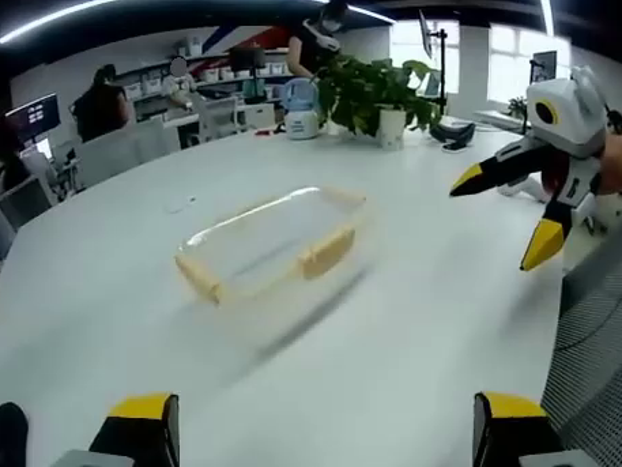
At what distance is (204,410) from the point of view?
6.78 inches

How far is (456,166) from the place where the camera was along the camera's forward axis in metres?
0.65

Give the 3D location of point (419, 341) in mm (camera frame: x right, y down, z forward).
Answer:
(91, 89, 217)

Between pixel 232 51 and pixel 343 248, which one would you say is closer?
pixel 343 248

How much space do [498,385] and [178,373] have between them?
26.0 cm

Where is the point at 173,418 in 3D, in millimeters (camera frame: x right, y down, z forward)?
(-54, 67, 83)

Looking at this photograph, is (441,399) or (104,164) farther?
(104,164)

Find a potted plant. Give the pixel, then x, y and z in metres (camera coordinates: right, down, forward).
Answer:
(377, 97), at (0.175, -0.382, 0.721)

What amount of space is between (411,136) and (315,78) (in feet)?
1.33

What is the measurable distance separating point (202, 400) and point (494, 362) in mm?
237

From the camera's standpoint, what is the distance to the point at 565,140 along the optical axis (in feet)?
0.59

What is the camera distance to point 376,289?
280 mm

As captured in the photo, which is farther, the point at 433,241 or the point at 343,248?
the point at 433,241

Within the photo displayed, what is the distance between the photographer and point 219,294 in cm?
18.8

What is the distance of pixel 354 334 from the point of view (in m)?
0.23

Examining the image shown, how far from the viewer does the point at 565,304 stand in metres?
0.24

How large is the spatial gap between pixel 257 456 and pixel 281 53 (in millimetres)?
5884

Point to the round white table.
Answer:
(317, 383)

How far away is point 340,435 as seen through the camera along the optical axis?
0.15 m

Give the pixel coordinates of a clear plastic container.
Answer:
(271, 244)
